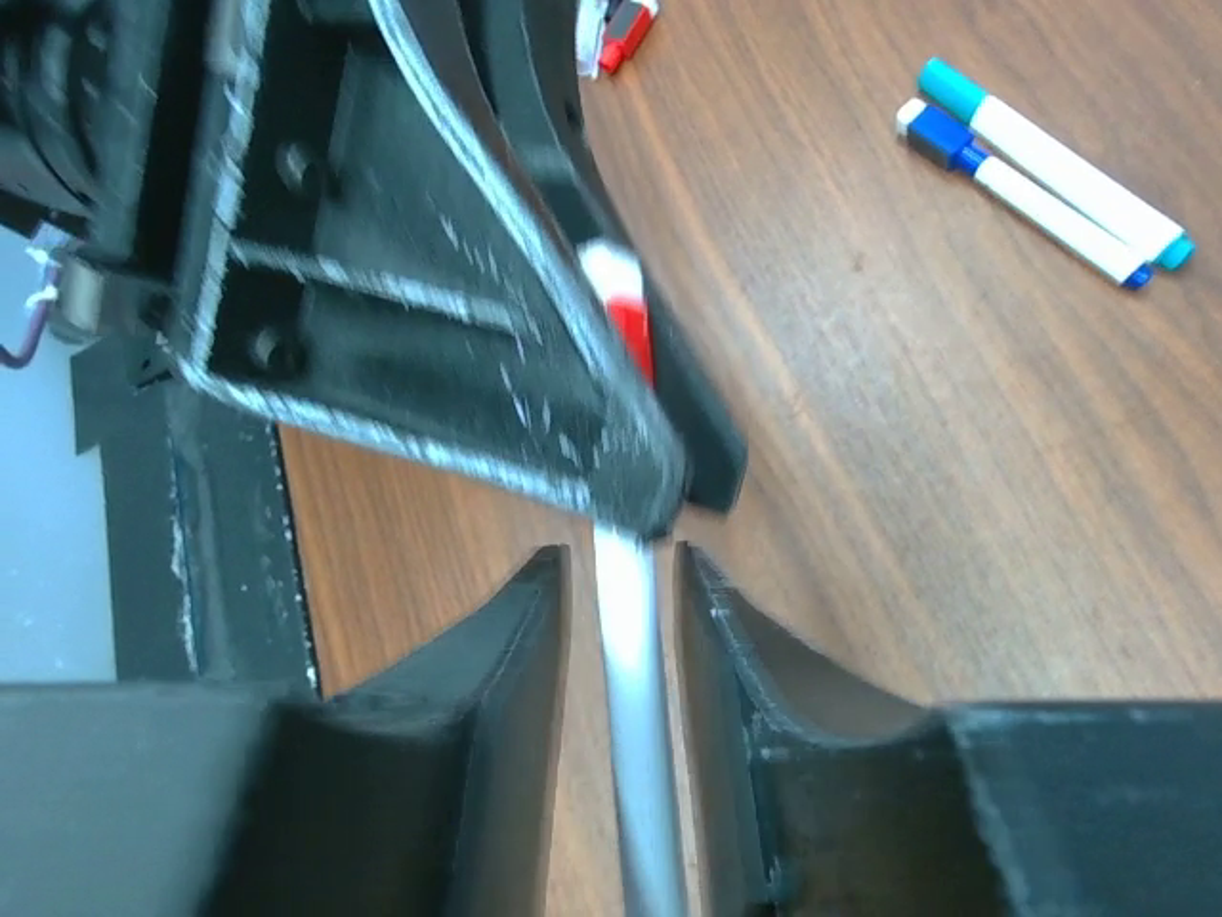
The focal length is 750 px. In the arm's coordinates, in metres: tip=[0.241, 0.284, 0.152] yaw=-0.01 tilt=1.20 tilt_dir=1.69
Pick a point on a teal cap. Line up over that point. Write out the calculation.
Teal cap: at (944, 85)
Going straight down, the gripper lands at: (619, 560)
Offset right in the picture ≈ 0.091 m
Offset up in the picture ≈ 0.203 m
Picture right, in the arm's axes = (cos(yaw), sin(yaw)) = (cos(-0.01), sin(-0.01)) = (1.000, -0.010)
Picture up, in the arm's axes = (-sin(yaw), cos(yaw)) = (0.010, 1.000)
Move = offset right × picture right + offset up × picture up = 0.091 × (1.000, -0.010) + 0.203 × (0.010, 1.000) = (0.093, 0.202) m
Target = tip + move = (0.241, 0.284) + (0.093, 0.202) = (0.334, 0.486) m
Length of the move = √(0.093² + 0.202²) = 0.222 m
Lined up before the move (within 0.02 m)? 0.222 ≥ 0.02, so no
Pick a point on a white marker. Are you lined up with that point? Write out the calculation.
White marker: at (1148, 230)
Going straight down, the gripper lands at: (619, 560)
Offset right in the picture ≈ 0.147 m
Offset up in the picture ≈ 0.125 m
Picture right, in the arm's axes = (cos(yaw), sin(yaw)) = (cos(-0.01), sin(-0.01)) = (1.000, -0.010)
Picture up, in the arm's axes = (-sin(yaw), cos(yaw)) = (0.010, 1.000)
Move = offset right × picture right + offset up × picture up = 0.147 × (1.000, -0.010) + 0.125 × (0.010, 1.000) = (0.148, 0.124) m
Target = tip + move = (0.241, 0.284) + (0.148, 0.124) = (0.389, 0.408) m
Length of the move = √(0.148² + 0.124²) = 0.193 m
Lined up (within 0.02 m)? 0.193 ≥ 0.02, so no
